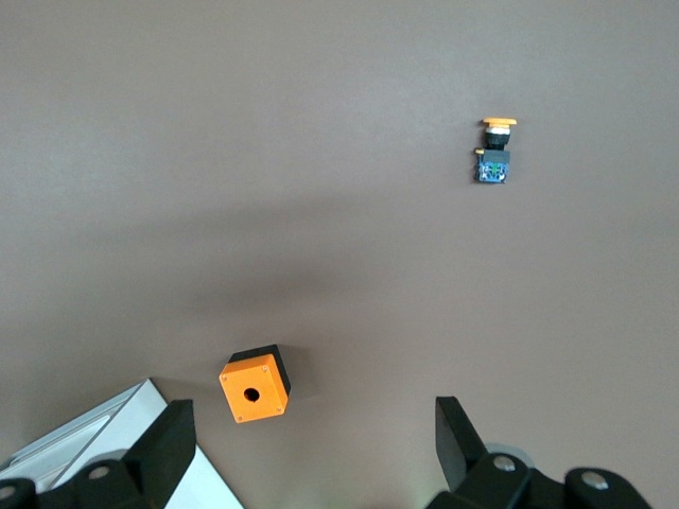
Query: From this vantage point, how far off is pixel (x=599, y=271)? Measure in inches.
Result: 22.0 inches
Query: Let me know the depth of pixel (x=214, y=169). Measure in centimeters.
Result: 54.9 centimeters
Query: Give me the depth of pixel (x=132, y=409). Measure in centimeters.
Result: 56.9 centimeters
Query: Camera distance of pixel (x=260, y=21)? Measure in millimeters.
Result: 500 millimeters
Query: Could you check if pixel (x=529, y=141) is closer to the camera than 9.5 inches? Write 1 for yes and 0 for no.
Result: 0
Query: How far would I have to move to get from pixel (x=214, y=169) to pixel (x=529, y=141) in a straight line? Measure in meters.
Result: 0.412 meters
